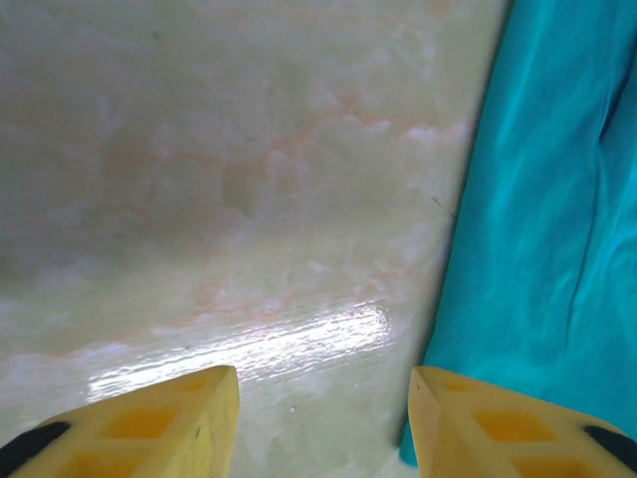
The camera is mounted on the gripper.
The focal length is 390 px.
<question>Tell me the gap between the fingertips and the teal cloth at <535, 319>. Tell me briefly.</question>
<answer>Distance from the claw tips to the teal cloth at <535, 319> is estimated at 169 mm.</answer>
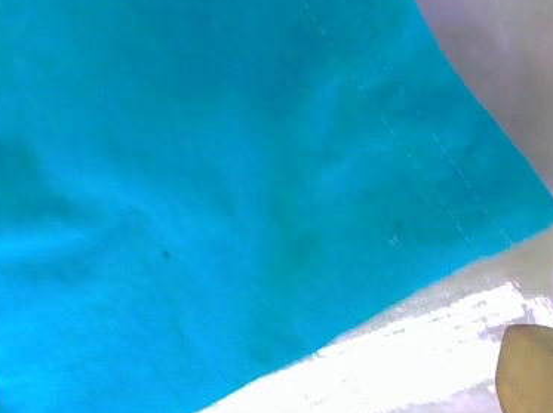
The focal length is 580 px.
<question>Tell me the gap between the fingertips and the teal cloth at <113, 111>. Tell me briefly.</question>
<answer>Distance from the claw tips to the teal cloth at <113, 111> is estimated at 76 mm.</answer>
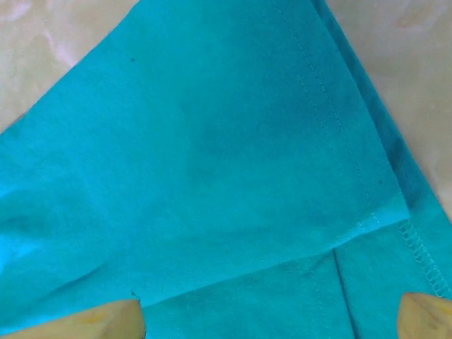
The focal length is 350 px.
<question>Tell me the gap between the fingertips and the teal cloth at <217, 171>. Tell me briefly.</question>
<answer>Distance from the claw tips to the teal cloth at <217, 171> is estimated at 81 mm.</answer>
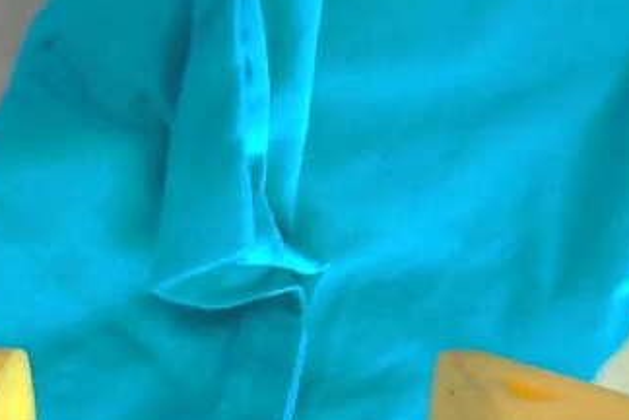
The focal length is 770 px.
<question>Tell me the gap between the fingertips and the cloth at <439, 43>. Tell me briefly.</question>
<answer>Distance from the claw tips to the cloth at <439, 43> is estimated at 159 mm.</answer>
